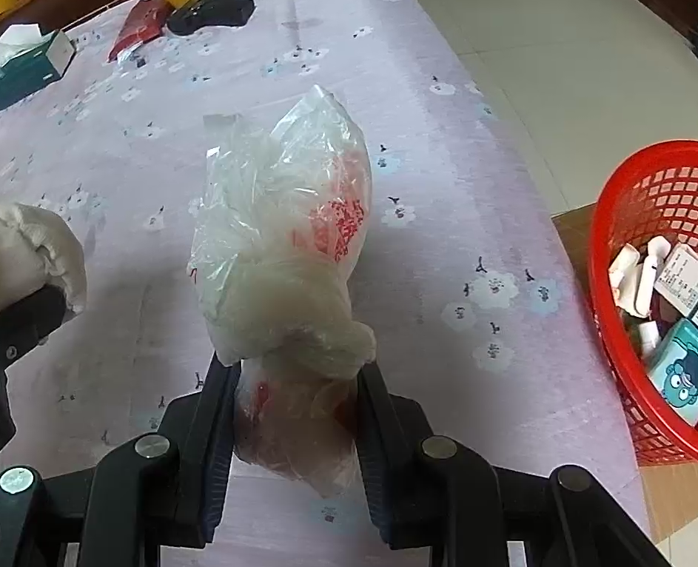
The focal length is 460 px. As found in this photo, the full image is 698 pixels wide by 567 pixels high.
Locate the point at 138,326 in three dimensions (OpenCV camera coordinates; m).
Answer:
(-0.136, 0.030, 0.274)

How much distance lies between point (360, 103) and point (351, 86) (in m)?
0.027

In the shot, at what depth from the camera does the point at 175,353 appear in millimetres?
259

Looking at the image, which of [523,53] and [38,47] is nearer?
[38,47]

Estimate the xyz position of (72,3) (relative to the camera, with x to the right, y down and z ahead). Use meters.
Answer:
(-0.567, -0.583, 0.685)

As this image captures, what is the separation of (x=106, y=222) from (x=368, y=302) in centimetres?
23.0

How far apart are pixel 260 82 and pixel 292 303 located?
355mm

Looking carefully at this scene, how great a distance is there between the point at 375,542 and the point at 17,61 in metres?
0.724

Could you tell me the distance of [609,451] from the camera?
184mm

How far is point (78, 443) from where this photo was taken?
236mm

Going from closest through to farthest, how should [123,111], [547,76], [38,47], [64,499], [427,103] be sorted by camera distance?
[64,499] < [427,103] < [123,111] < [38,47] < [547,76]

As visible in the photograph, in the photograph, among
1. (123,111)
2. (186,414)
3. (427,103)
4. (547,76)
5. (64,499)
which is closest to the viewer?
(64,499)

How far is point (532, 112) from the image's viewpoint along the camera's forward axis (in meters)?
1.348

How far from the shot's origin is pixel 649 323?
0.846 ft

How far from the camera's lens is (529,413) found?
20.0 centimetres

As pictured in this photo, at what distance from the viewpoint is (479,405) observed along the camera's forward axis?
0.208 metres

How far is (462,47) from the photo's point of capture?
5.203 feet

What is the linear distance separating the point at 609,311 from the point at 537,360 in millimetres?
43

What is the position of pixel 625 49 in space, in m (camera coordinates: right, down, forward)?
(1.185, -0.913, 1.443)

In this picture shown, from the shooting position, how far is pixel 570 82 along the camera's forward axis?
4.556ft

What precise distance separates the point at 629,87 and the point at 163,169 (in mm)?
1674

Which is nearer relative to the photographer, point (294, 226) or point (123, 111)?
point (294, 226)

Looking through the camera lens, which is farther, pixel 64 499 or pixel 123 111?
pixel 123 111
